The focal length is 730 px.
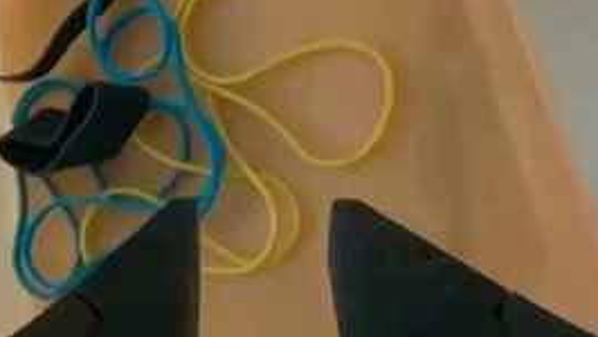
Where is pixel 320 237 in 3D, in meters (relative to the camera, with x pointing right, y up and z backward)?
(0.005, -0.019, -0.217)

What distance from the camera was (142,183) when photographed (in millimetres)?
234

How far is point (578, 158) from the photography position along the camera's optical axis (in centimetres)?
19.9

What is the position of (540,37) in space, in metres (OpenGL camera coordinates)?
(0.065, 0.036, -0.205)

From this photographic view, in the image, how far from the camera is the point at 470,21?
211mm

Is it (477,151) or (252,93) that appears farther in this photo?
(252,93)

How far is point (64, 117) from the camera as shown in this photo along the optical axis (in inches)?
8.87

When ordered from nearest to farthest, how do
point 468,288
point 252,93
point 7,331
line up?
point 468,288 → point 252,93 → point 7,331

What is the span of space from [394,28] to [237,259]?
83 millimetres

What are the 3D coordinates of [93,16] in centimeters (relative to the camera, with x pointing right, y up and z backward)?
(-6.9, 5.0, -23.3)

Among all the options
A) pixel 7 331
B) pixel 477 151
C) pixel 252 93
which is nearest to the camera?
pixel 477 151

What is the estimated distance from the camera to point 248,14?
23.2 cm

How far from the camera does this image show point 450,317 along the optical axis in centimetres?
7.3

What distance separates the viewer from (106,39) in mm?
244

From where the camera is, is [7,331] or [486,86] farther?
[7,331]

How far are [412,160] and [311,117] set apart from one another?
3.2 cm

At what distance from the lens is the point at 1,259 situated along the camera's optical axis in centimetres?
25.3

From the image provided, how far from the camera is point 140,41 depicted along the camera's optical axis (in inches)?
9.49

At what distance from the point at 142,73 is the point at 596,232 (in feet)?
0.46

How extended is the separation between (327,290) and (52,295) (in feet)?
0.31

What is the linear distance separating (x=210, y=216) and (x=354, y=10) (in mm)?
77

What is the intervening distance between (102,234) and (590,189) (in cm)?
14.5

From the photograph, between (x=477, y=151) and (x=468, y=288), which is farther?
(x=477, y=151)
